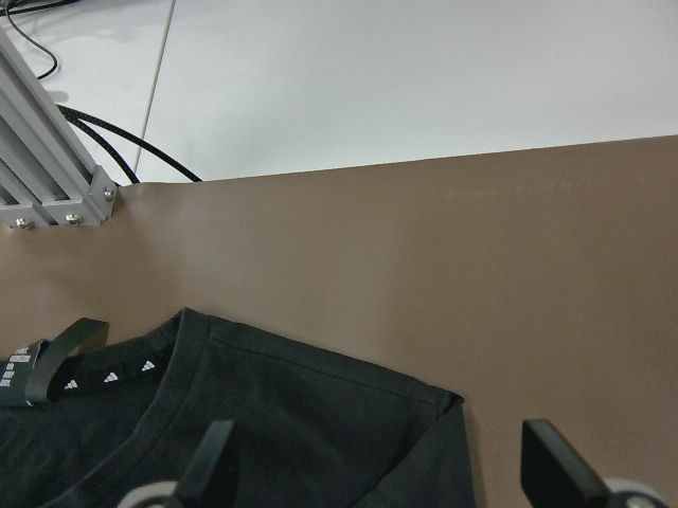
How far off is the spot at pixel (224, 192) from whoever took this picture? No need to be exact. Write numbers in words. Thirty-four centimetres
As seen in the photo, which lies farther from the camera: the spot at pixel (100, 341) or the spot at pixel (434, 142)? The spot at pixel (434, 142)
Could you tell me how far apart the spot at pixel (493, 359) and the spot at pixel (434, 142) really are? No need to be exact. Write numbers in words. Twenty-four centimetres
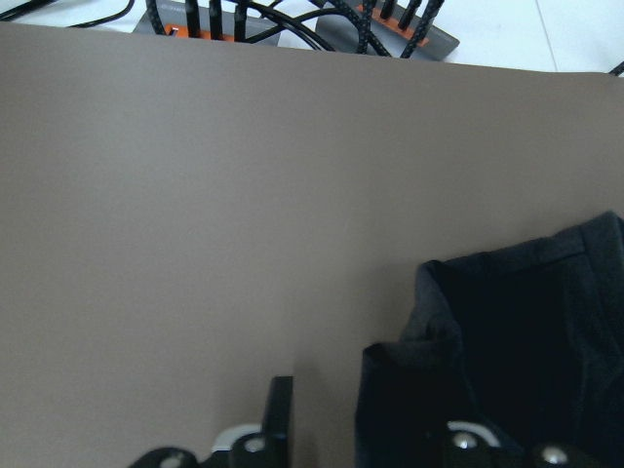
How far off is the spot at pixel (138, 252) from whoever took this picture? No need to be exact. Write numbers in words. Nineteen centimetres
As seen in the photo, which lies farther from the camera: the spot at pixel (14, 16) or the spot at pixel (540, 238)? The spot at pixel (14, 16)
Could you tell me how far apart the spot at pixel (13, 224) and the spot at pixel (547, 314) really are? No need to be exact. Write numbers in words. Twenty-four centimetres
